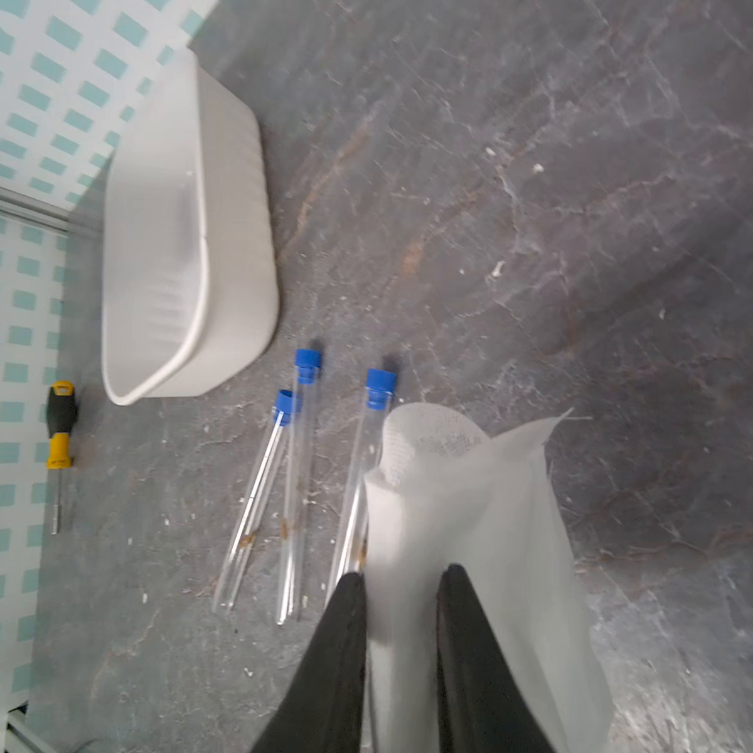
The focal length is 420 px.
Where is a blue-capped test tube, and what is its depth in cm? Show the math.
Pixel: (274, 445)
Opposite edges: (220, 607), (291, 392)
Size in pixels = sqrt((291 - 220)**2 + (607 - 392)**2) = 226 px
Physical size ~ 16.6 cm
Distance = focal length * physical size / size in pixels = 420 * 16.6 / 226 = 30.8 cm
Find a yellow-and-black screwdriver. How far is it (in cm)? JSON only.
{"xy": [61, 401], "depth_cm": 55.6}
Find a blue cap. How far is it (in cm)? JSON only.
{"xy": [287, 393], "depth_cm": 28.0}
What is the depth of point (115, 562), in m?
0.44
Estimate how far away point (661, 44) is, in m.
0.17
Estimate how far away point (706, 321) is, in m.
0.15
